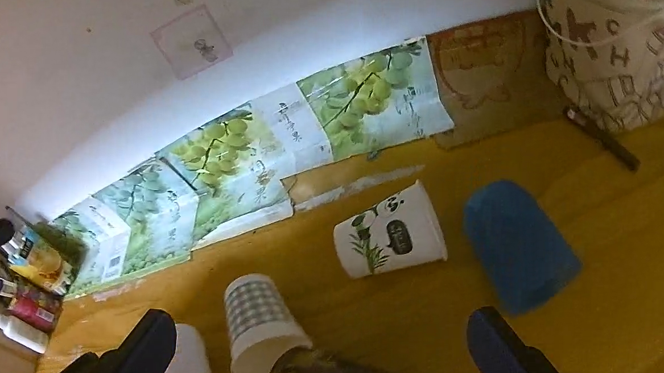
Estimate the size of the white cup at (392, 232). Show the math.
Actual size ≈ 9.1 cm
Opposite edges: (336, 251), (437, 218)
Apparent size = √((437 - 336)² + (251 - 218)²) = 106 px
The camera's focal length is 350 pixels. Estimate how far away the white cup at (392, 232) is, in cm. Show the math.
Distance = focal length · actual size / apparent size = 350 · 9.1 / 106 = 30.0 cm
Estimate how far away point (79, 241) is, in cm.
54.9
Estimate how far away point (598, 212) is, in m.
0.26
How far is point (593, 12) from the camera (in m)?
0.22
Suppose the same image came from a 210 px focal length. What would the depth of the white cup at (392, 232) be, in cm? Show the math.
Distance = focal length · actual size / apparent size = 210 · 9.1 / 106 = 18.0 cm
